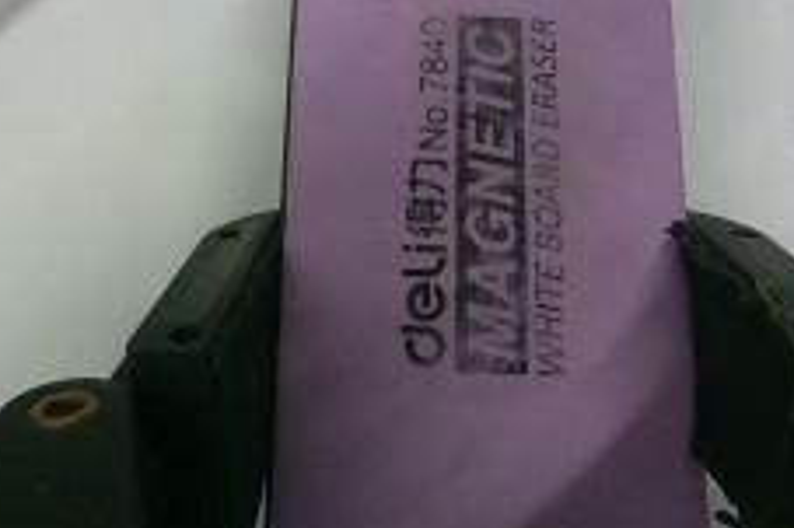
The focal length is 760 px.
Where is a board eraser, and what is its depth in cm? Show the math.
Position in the image: (491, 522)
Edges: (285, 244), (669, 244)
Apparent size = 669 - 285 = 384 px
Real size ≈ 4.2 cm
Depth = focal length × real size / apparent size = 760 × 4.2 / 384 = 8.3 cm
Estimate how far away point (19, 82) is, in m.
0.144
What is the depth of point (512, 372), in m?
0.079
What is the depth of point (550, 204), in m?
0.083
